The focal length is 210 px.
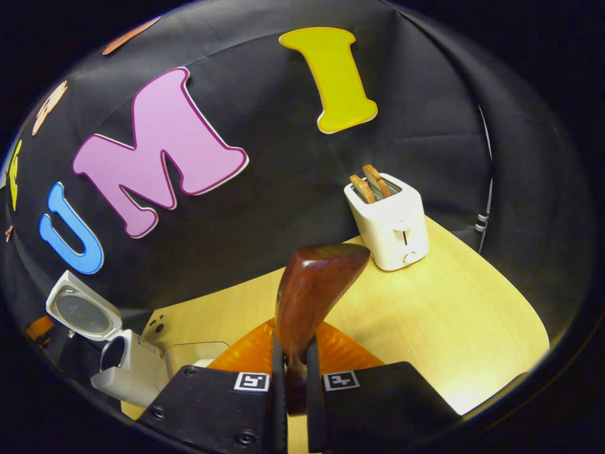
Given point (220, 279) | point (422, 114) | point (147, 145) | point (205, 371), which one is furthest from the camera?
point (220, 279)

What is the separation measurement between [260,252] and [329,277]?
18.45 inches

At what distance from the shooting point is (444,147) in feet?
1.244

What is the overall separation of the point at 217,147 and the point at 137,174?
189 mm

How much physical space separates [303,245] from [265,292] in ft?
0.586

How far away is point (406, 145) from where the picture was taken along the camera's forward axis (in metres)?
0.406

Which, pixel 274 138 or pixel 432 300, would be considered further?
pixel 274 138

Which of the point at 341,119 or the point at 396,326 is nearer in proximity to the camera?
the point at 396,326

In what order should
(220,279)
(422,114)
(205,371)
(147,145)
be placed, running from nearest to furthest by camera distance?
(205,371)
(147,145)
(422,114)
(220,279)

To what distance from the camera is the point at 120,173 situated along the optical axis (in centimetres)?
27.9

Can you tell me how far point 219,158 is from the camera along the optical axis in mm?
340

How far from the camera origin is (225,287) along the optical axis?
0.594 metres

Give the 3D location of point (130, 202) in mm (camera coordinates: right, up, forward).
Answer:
(-379, 68, 323)

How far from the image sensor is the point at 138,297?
52.9 centimetres

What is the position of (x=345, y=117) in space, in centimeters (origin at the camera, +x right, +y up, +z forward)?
(9.5, 25.9, 35.8)

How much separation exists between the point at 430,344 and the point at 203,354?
43.1 centimetres

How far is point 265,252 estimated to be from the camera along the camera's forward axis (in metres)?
0.527

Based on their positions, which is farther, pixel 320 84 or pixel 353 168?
pixel 353 168

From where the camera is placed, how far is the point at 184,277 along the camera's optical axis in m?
0.523

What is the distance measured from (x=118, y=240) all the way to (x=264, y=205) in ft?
1.366

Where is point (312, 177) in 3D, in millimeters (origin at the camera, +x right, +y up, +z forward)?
(24, 123, 428)

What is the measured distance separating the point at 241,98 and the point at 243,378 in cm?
41.6

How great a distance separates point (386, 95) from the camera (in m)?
0.331
